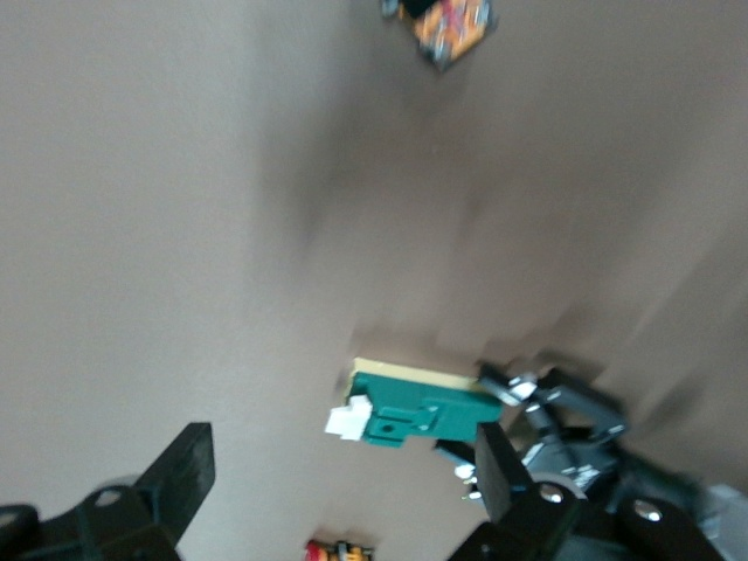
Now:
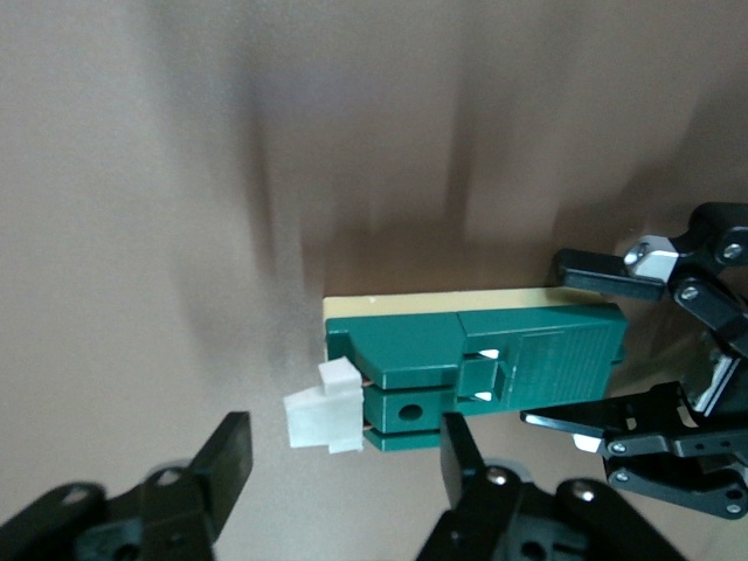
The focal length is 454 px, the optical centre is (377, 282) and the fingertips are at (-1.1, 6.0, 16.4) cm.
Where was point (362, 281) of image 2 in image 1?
[379, 353]
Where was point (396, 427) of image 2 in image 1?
[378, 433]
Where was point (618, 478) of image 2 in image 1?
[470, 497]
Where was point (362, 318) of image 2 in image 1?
[375, 375]
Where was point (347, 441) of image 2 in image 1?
[352, 435]
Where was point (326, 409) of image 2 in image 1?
[349, 418]
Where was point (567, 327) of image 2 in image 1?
[472, 405]
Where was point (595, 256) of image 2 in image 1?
[498, 373]
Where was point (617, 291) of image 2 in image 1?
[502, 394]
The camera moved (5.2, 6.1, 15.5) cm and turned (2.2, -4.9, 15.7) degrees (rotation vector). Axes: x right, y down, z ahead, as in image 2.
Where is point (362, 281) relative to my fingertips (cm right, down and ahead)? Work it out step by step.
Same point in image 1: (379, 353)
Lens distortion: small
Without the rotation = (379, 353) rotated by (-2.2, 4.9, -15.7) degrees = (439, 363)
Parallax in y = 363 - 281 = 82 px
Pixels from centre = 363 - 282 = 81 px
Depth = (focal length * move down - pixels from centre * move ahead) / parallax = (454 * 6.1 - 81 * 15.5) / 82 = (2769.4 - 1255.5) / 82 = 1513.9 / 82 = 18.5 cm
Right of the camera = (x - centre x) * depth / focal length = (362 - 377) * 18.5 / 454 = -0.6 cm
Down from the camera = (y - centre y) * depth / focal length = (281 - 282) * 18.5 / 454 = 0.0 cm
Offset = (right, down, depth) - fingertips = (-0.6, 0.0, 18.5) - (-1.1, 6.0, 16.4) = (0.5, -6.0, 2.1) cm
Between the fingers? no
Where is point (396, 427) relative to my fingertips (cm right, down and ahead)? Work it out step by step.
Same point in image 1: (378, 433)
Lens distortion: small
Without the rotation = (378, 433) rotated by (-2.2, 4.9, -15.7) degrees = (461, 442)
Parallax in x = 461 - 396 = 65 px
Pixels from centre = 461 - 377 = 84 px
Depth = (focal length * move right - pixels from centre * move ahead) / parallax = (454 * 5.2 - 84 * 15.5) / 65 = (2360.8 - 1302) / 65 = 1058.8 / 65 = 16.3 cm
Right of the camera = (x - centre x) * depth / focal length = (396 - 377) * 16.3 / 454 = 0.7 cm
Down from the camera = (y - centre y) * depth / focal length = (427 - 282) * 16.3 / 454 = 5.2 cm
Offset = (right, down, depth) - fingertips = (0.7, 5.2, 16.3) - (-1.1, 6.0, 16.4) = (1.8, -0.8, -0.1) cm
Between the fingers? yes
